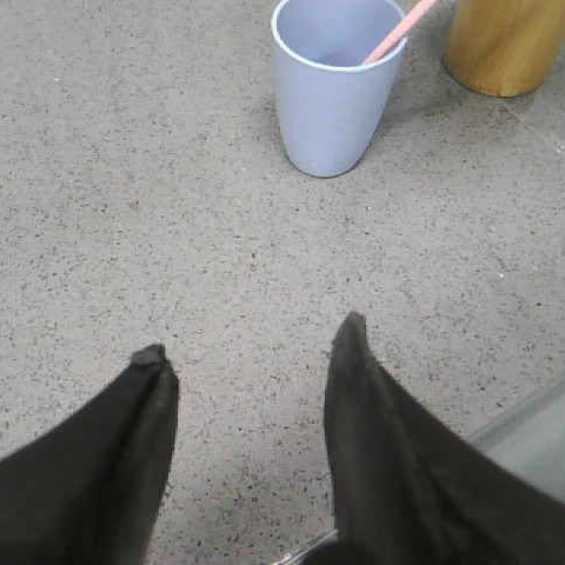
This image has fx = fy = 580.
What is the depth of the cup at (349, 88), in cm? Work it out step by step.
Physical span: about 6.9 cm
Endpoints: (274, 88), (391, 88)
Span in the image = 391 - 274 = 117 px
Distance = focal length * physical span / span in the image = 580 * 6.9 / 117 = 34.2 cm
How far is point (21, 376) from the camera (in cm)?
32.9
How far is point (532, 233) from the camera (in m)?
0.379
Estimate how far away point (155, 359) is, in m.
0.109
